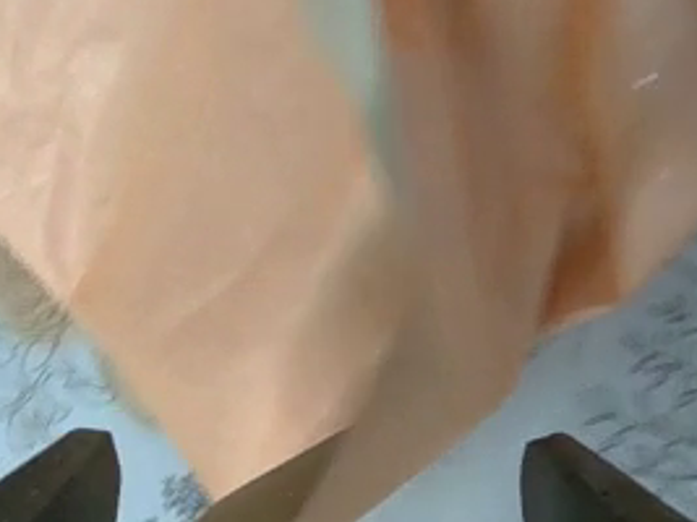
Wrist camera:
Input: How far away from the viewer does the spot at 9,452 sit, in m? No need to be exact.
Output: 0.26 metres
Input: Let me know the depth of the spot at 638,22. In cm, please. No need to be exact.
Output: 18 centimetres
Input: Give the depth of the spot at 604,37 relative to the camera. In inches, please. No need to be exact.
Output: 7 inches
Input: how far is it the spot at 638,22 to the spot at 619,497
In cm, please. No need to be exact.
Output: 9 centimetres
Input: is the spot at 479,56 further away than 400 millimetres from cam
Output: no
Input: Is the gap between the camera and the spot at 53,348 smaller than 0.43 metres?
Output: yes
